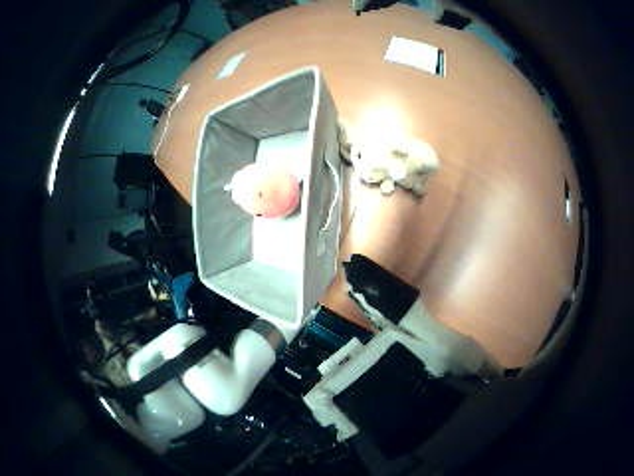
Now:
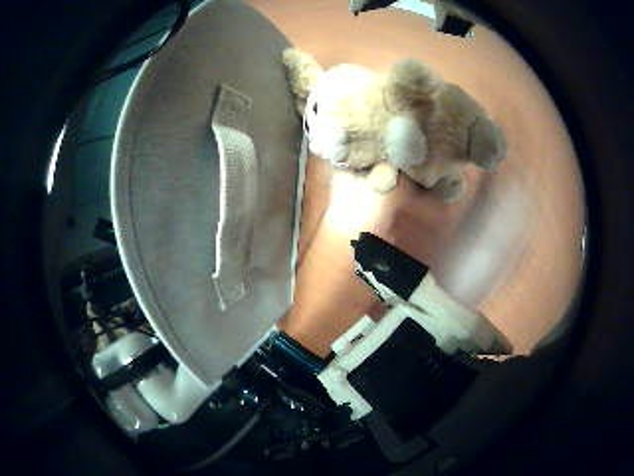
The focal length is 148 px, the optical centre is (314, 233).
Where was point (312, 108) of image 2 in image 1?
[356, 155]
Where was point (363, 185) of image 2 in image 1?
[375, 191]
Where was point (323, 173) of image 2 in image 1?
[353, 187]
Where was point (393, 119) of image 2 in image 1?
[391, 162]
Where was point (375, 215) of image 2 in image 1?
[384, 207]
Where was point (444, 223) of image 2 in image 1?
[421, 207]
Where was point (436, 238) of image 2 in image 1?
[418, 216]
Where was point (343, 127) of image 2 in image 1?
[371, 166]
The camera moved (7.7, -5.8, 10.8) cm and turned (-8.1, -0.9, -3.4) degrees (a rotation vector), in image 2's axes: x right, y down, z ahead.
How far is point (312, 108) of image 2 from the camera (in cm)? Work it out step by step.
In image 1: (356, 155)
Lens distortion: too large to triangulate
Estimated depth ≈ 8.8 cm
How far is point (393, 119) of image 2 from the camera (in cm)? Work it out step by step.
In image 1: (391, 162)
Lens distortion: too large to triangulate
Estimated depth ≈ 6.4 cm
